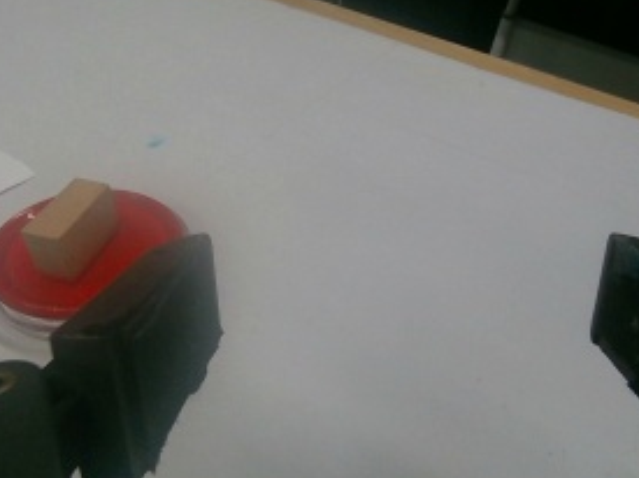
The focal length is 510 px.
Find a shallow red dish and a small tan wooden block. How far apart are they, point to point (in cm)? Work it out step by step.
Shallow red dish: at (47, 298), depth ≈ 18.8 cm
Small tan wooden block: at (68, 233), depth ≈ 18.4 cm
Gap across the image ≈ 2.6 cm
Depth gap = 18.8 - 18.4 = 0.4 cm
Total distance = √(gap across the image² + depth gap²) = √(2.6² + 0.4²) = 2.6 cm
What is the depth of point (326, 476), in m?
0.170
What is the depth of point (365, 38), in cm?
47.3
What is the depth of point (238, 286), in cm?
22.7
